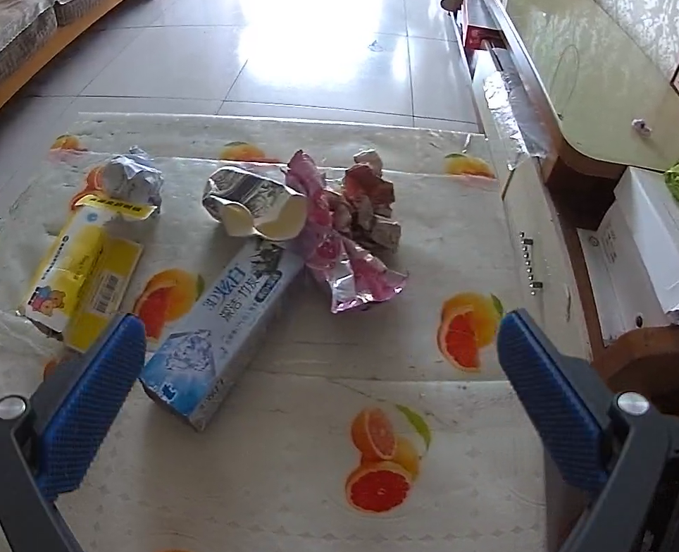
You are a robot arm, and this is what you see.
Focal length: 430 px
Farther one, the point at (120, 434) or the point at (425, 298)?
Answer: the point at (425, 298)
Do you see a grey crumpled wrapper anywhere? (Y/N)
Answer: Y
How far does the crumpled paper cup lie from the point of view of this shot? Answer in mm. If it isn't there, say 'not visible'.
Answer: 346 mm
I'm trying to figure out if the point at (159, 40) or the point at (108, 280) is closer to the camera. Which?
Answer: the point at (108, 280)
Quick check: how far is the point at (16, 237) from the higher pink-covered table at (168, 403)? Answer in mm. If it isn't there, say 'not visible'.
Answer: not visible
